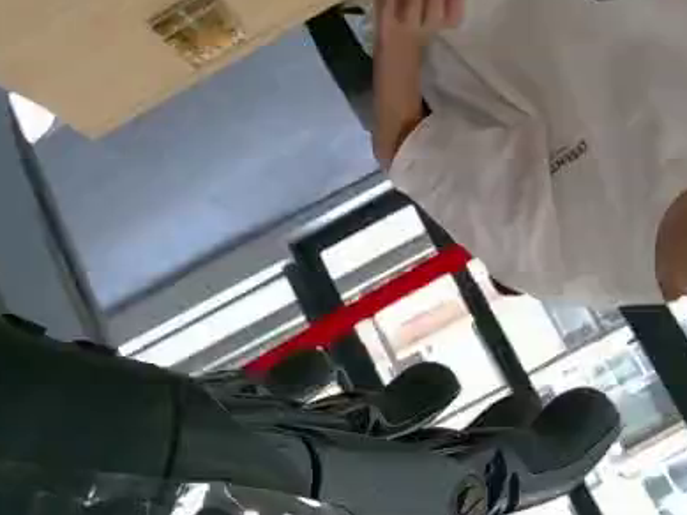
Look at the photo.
Q: Give me the depth of the surface at <129, 0>. Roughly is fine.
A: 0.6 m
Q: Please estimate how far the surface at <92, 323> lies from the surface at <438, 302>. Roughly is fine.
A: 2.1 m
Q: Compute the depth of the surface at <677, 350> in camera coordinates. Roughly is fine.
A: 3.0 m
Q: Going by depth from the camera, is the surface at <438, 302> the nearer one relative to the surface at <267, 14>?
A: no
